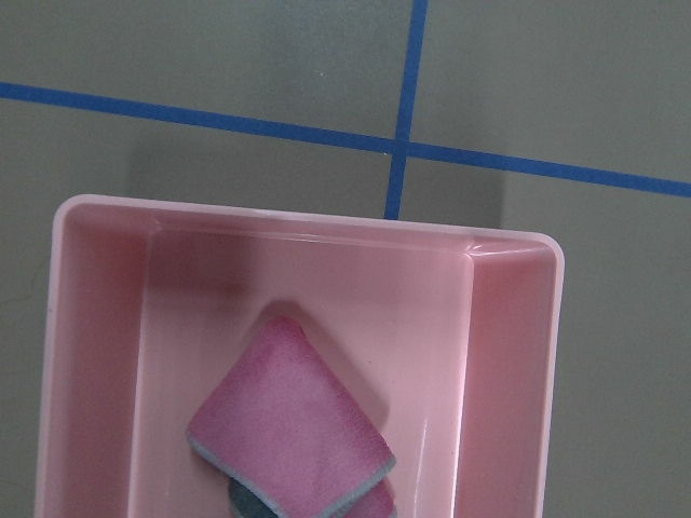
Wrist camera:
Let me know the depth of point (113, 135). About 331 mm.
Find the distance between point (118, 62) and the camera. About 329 mm.
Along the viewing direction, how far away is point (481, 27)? About 346 mm.
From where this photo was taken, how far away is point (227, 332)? About 337 mm.
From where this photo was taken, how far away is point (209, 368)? About 336 mm.
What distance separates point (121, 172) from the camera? About 332 mm.
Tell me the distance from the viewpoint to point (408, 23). About 342 mm.
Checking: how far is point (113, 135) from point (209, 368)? About 168 mm.
